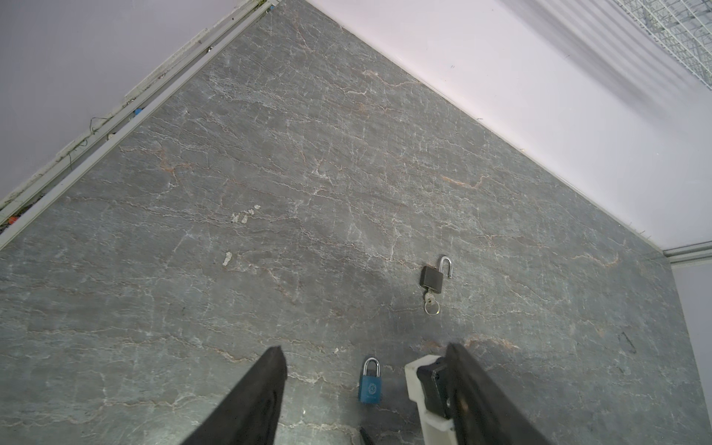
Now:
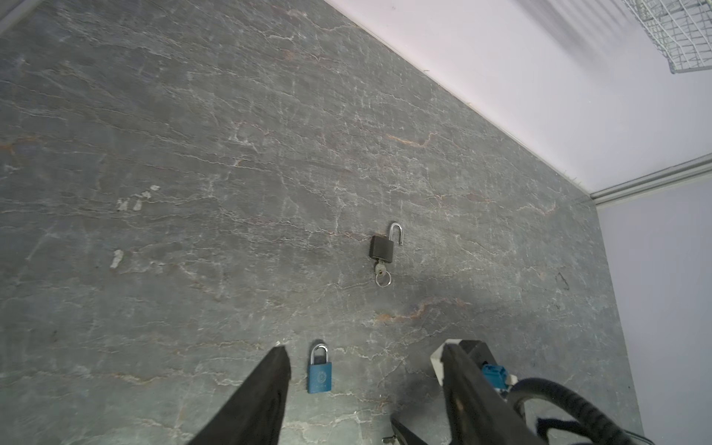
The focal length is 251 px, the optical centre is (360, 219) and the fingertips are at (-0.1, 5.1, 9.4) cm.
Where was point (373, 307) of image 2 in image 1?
[421, 333]
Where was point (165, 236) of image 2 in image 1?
[261, 245]
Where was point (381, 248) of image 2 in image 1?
[431, 278]
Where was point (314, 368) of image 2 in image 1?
[365, 379]
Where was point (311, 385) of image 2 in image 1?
[362, 394]
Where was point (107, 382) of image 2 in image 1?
[212, 354]
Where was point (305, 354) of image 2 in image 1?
[358, 365]
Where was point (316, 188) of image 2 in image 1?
[377, 218]
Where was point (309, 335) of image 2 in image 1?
[363, 348]
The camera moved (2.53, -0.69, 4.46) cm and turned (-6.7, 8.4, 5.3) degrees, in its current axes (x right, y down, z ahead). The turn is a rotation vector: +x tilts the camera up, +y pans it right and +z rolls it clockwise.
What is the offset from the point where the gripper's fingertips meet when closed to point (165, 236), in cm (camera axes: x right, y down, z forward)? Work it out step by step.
Match in image 1: (261, 245)
Lens distortion: small
Without the rotation = (261, 245) rotated by (6.7, -8.4, -5.3) degrees = (218, 228)
Shift in x = 218 - 165 = 53 px
Pixels from centre = 218 - 360 = -142 px
Depth = (focal length · move right - pixels from centre · move ahead) / shift = (251 · 2.53 - (-142) · 4.46) / 53 = (635.03 - (-633.32)) / 53 = 1268.35 / 53 = 23.9 cm
Right of the camera = (x - centre x) · depth / focal length = (165 - 360) · 23.9 / 251 = -18.6 cm
Down from the camera = (y - centre y) · depth / focal length = (236 - 219) · 23.9 / 251 = 1.6 cm
From the fingertips = (right, down, depth) - fingertips = (-18.6, 1.6, 23.9) - (-0.1, 5.1, 9.4) = (-18.5, -3.5, 14.5) cm
If I closed now, would that point be between the fingertips? no
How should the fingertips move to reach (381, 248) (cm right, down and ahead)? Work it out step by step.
Match in image 1: (431, 278)
Lens distortion: small
Without the rotation = (431, 278) rotated by (6.7, -8.4, -5.3) degrees = (395, 242)
Shift in x = 395 - 381 = 14 px
Pixels from centre = 395 - 360 = 35 px
Depth = (focal length · move right - pixels from centre · move ahead) / shift = (251 · 2.53 - 35 · 4.46) / 14 = (635.03 - 156.1) / 14 = 478.93 / 14 = 34.2 cm
Right of the camera ≈ 2.9 cm
Down from the camera ≈ 3.7 cm
From the fingertips = (right, down, depth) - fingertips = (2.9, 3.7, 34.2) - (-0.1, 5.1, 9.4) = (3.0, -1.4, 24.8) cm
If I closed now, would that point be between the fingertips? no
